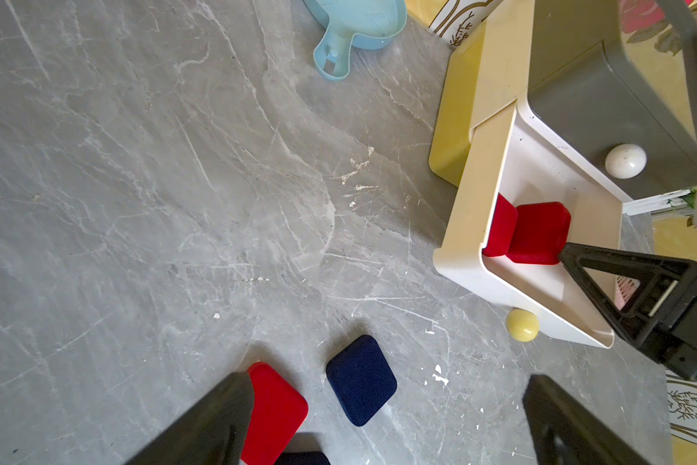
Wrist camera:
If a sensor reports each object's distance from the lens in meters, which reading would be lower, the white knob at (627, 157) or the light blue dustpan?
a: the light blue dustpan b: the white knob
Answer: b
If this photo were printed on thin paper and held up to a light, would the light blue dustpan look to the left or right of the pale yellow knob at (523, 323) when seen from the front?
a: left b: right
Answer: a
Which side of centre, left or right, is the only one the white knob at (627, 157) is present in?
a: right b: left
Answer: a
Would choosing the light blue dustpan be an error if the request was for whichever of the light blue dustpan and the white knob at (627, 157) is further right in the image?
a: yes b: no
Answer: a
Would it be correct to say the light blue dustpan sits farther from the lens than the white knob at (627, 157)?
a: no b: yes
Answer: b
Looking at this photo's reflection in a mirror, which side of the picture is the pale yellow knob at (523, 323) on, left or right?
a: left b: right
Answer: a
